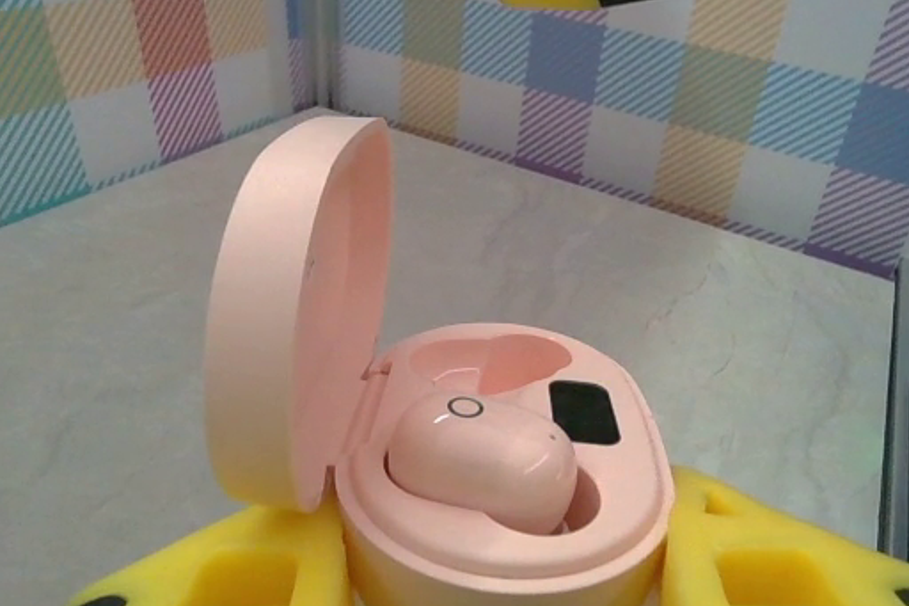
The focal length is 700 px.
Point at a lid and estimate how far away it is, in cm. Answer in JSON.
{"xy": [295, 306], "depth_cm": 5.6}
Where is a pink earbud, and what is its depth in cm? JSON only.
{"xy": [494, 457], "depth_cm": 7.1}
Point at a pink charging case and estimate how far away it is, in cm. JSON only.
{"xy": [494, 599], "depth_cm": 6.3}
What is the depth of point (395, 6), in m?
0.867
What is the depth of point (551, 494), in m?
0.071
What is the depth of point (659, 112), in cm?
76.5
